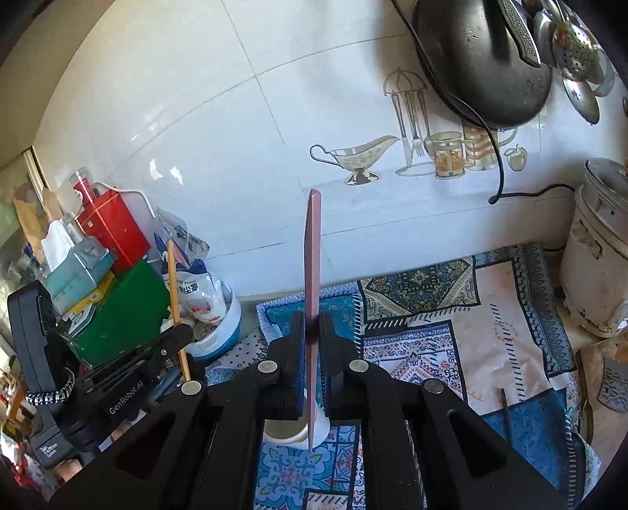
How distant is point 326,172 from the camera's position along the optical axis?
36.3cm

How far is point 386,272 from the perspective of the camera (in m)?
0.469

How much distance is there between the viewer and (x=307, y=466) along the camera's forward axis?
0.898 ft

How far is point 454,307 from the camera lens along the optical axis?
402 mm

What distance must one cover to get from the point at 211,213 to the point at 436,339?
0.489 m

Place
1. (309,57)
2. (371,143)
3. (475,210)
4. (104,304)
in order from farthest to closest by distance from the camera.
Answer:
(104,304) → (475,210) → (371,143) → (309,57)

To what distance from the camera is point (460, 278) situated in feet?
1.382

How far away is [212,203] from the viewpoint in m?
0.432

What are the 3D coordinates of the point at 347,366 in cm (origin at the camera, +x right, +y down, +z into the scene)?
(1.4, 3.7, 7.8)

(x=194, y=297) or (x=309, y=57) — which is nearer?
(x=309, y=57)

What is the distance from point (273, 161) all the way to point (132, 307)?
0.441m

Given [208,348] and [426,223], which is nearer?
[426,223]

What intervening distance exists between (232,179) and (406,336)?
42.0 centimetres

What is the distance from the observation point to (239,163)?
375mm

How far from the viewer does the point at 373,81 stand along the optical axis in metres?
0.259

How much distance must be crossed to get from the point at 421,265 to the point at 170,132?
540mm

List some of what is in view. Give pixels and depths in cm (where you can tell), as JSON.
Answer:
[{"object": "white cooker", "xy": [592, 251]}, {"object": "white cup", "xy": [284, 431], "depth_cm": 26.0}, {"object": "yellow chopstick", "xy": [172, 283], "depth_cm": 20.0}]

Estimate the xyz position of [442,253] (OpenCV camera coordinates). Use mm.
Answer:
(262, -12, 415)
